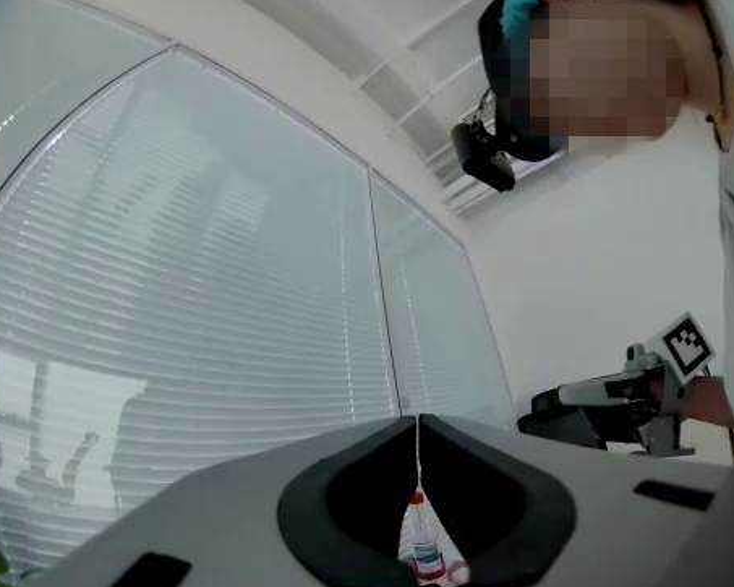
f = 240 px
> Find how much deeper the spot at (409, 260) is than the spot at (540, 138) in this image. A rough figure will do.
Around 1.02 m.
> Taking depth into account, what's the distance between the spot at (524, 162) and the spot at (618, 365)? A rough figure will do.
Around 1.77 m.
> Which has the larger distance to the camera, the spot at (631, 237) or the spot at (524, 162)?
The spot at (524, 162).
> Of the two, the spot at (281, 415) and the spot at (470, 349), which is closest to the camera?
The spot at (281, 415).
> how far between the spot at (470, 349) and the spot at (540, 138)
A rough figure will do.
Around 1.25 m.
